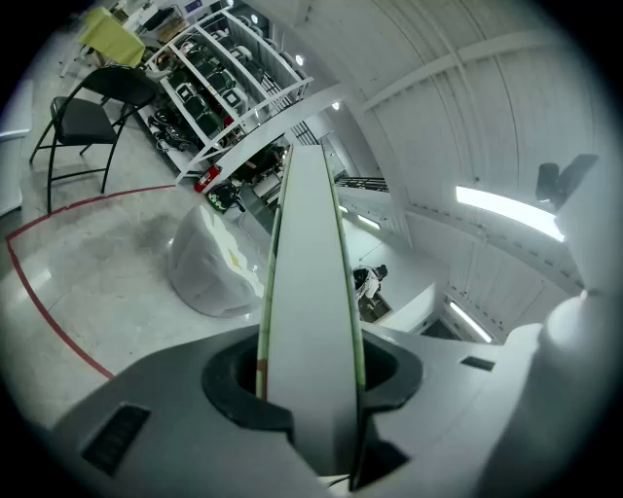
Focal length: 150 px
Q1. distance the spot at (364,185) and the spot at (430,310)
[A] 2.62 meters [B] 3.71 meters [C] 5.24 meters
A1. [C]

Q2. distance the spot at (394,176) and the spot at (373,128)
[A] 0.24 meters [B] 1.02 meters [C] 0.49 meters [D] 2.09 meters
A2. [B]

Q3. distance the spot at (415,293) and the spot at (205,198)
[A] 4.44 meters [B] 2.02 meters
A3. [A]

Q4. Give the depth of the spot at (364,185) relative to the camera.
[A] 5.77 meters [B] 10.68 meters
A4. [A]

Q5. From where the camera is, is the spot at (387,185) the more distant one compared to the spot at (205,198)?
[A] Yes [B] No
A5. [A]

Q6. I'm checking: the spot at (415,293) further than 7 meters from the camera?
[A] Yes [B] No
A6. [B]

